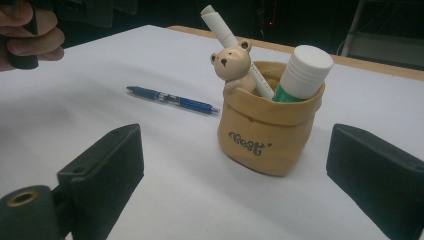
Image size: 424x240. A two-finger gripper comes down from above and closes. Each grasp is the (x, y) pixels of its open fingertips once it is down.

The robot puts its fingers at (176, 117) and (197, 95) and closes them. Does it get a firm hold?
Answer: Yes

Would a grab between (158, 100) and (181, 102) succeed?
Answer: No

